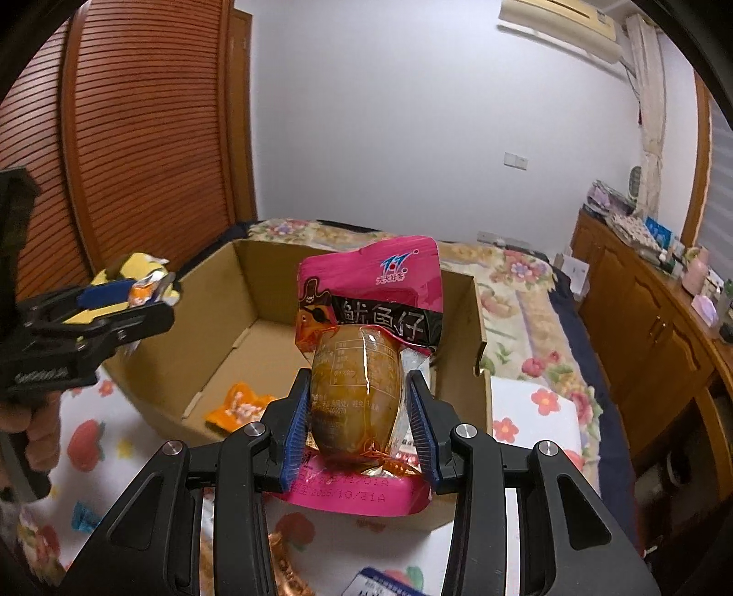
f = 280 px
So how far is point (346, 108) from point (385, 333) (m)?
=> 2.01
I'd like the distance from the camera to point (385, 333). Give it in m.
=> 0.10
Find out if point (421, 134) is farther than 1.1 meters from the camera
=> Yes
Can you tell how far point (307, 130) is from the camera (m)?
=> 1.75
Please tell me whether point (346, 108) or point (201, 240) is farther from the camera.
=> point (346, 108)
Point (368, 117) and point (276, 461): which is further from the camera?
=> point (368, 117)
